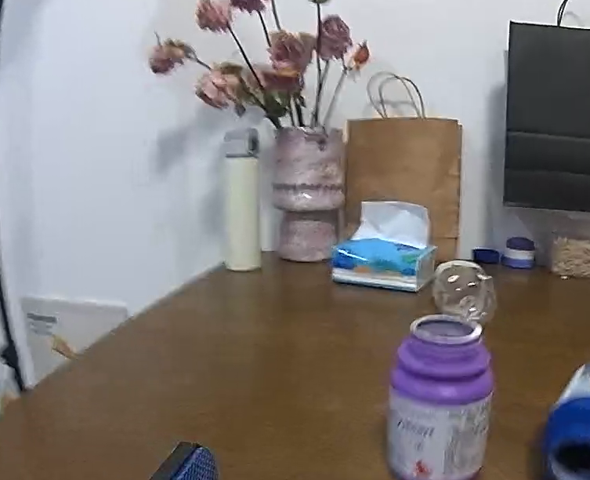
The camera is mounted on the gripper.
[request] How far off is the spot at <255, 460> from whoever took this picture? Use millimeters. Answer in a sentence.
[reply] I'd estimate 306 mm.
[request] How far from the spot at <49, 27> is the spot at <198, 182>? Use millimeters. Tell me briefly.
[reply] Just about 659 mm.
[request] Please report the distance between the lens and the spot at <442, 122>. Use millimeters. Tell me briefly.
[reply] 816 mm, roughly.
[request] What is the direct line distance between the spot at <551, 13> and the spot at <442, 122>? Use millimeters. Tell me briefly.
[reply] roughly 318 mm
[request] Tell me how far into the scene the spot at <551, 13> sits, measured from the camera. Use millimeters. Tell me briefly.
[reply] Maybe 758 mm.
[request] How much distance separates the camera from the spot at <111, 209>? Use millimeters. Answer in a sentence.
[reply] I'd say 1111 mm.
[request] Estimate the real-world distance between the spot at <111, 209> and the spot at <147, 3>. Use millimeters. Tell me briefly.
[reply] roughly 482 mm
[request] Estimate depth: the spot at <147, 3>. Use millimeters. Answer in a sentence.
[reply] It's roughly 998 mm from the lens.
